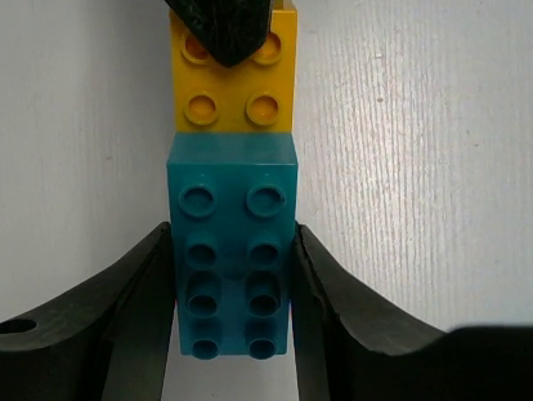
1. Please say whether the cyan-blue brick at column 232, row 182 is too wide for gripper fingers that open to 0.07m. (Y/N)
N.
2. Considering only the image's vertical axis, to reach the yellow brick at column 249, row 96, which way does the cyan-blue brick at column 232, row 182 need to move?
Up.
